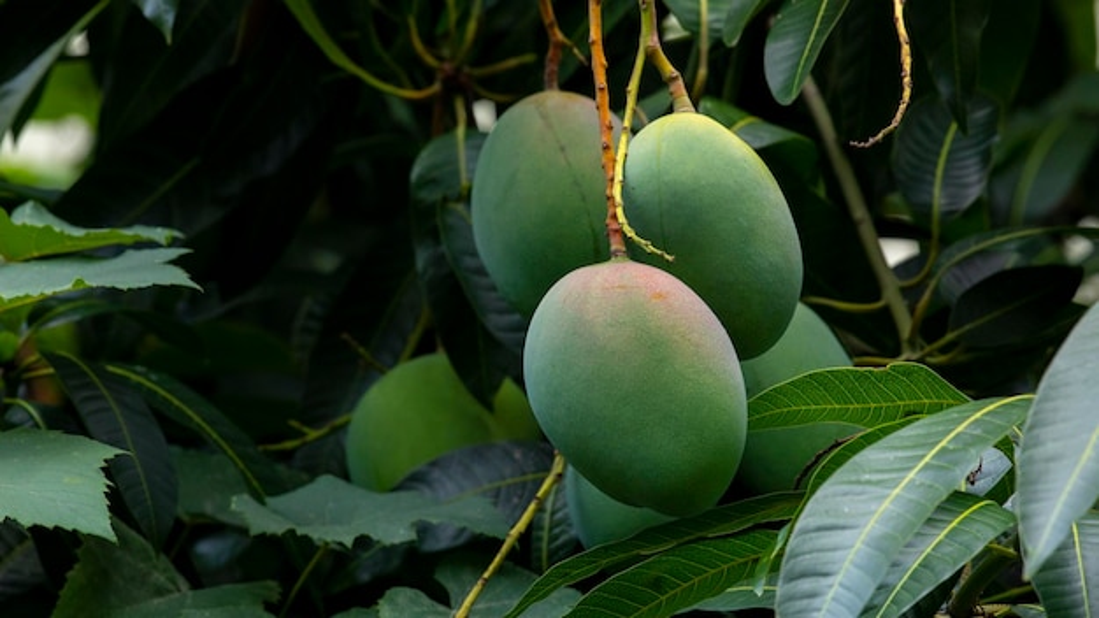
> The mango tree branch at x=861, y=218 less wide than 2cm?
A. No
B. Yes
B
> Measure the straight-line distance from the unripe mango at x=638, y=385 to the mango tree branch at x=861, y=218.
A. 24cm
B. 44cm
B
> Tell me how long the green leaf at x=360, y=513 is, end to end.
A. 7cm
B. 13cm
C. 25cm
B
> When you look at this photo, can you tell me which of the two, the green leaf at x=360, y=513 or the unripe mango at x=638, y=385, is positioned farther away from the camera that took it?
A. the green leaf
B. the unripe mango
A
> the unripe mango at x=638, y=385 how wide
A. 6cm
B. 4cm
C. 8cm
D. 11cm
C
